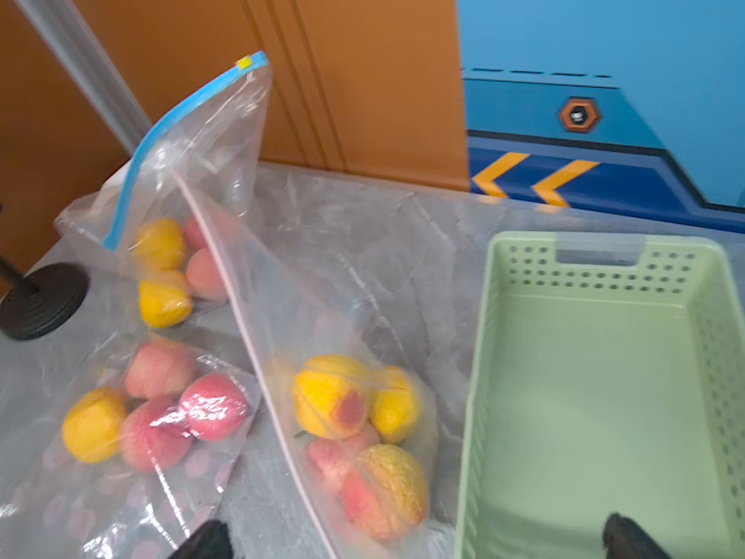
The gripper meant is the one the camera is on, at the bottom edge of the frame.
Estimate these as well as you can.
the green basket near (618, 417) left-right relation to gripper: Right
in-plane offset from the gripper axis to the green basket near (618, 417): Right: 18 cm / down: 20 cm
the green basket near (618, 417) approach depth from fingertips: 26 cm
